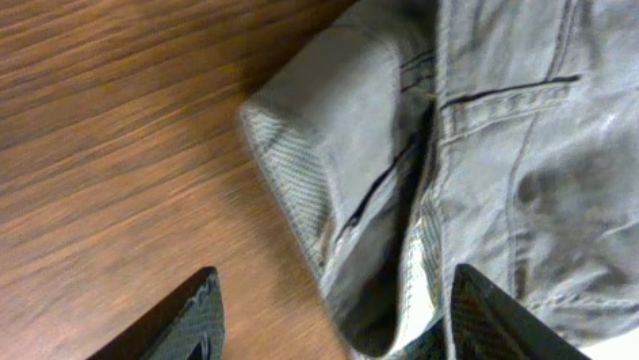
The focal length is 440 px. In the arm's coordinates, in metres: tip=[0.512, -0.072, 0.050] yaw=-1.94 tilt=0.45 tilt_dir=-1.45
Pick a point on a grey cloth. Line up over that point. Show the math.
Grey cloth: at (511, 127)
Spot straight below the gripper: (274, 201)
Gap right in the picture: about 0.076 m
Gap up in the picture: about 0.022 m
Picture right, in the arm's axes = (cos(yaw), sin(yaw)) = (cos(-1.94), sin(-1.94)) = (-0.361, -0.933)
Picture up, in the arm's axes = (-sin(yaw), cos(yaw)) = (0.933, -0.361)
Move = gap right * picture right + gap up * picture up = 0.076 * (-0.361, -0.933) + 0.022 * (0.933, -0.361) = (-0.007, -0.079) m
Target = tip + move = (0.512, -0.072) + (-0.007, -0.079) = (0.505, -0.151) m
Distance to move = sqrt((-0.007)^2 + (-0.079)^2) = 0.079 m
Lined up before the move (within 0.02 m)? 0.079 >= 0.02, so no
